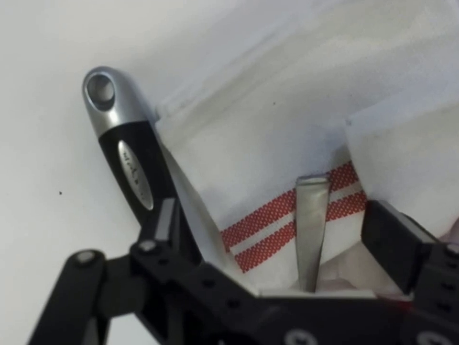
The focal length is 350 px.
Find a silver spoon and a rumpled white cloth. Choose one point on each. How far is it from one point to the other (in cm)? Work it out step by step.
Silver spoon: at (311, 230), depth ≈ 16.9 cm
Rumpled white cloth: at (252, 153), depth ≈ 17.1 cm
Gap in the image plane ≈ 4.6 cm
Depth gap = 17.1 - 16.9 = 0.2 cm
Total distance = √(gap in the image plane² + depth gap²) = √(4.6² + 0.2²) = 4.6 cm
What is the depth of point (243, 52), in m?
0.161
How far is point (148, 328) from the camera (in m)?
0.111
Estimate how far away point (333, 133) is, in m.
0.162
